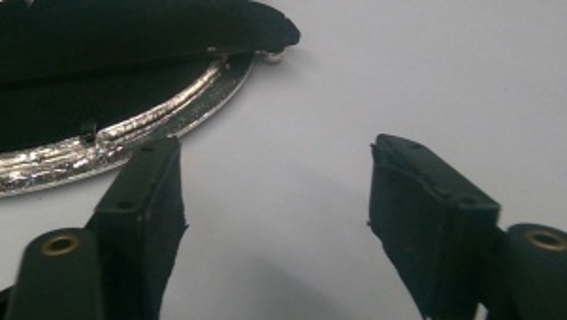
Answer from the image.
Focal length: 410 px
The depth of the surface at (479, 147) is 17.9 cm.
Between the surface at (155, 51) and the surface at (277, 279), the one that lies farther from the camera is the surface at (155, 51).
Looking through the camera, the surface at (279, 221) is about 14.4 cm away.
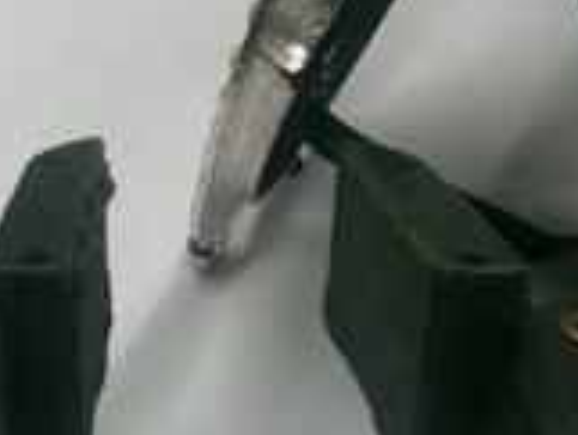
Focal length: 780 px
The depth of the surface at (522, 12) is 27.0 cm.
Between the surface at (497, 192) and the surface at (166, 390), the one that lies farther from the camera is the surface at (497, 192).
Looking through the camera, the surface at (131, 307) is about 19.1 cm away.
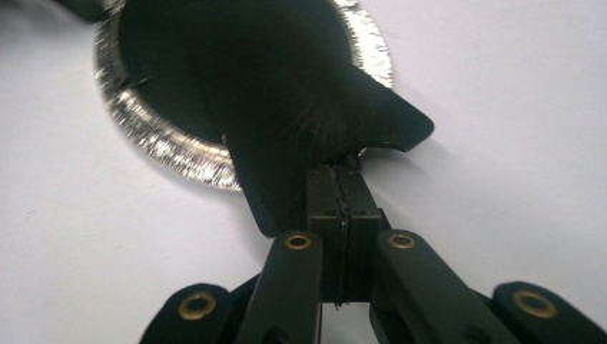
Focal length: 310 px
The depth of the surface at (557, 225) is 10.7 cm.
Looking through the camera, the surface at (384, 208) is about 11.4 cm away.
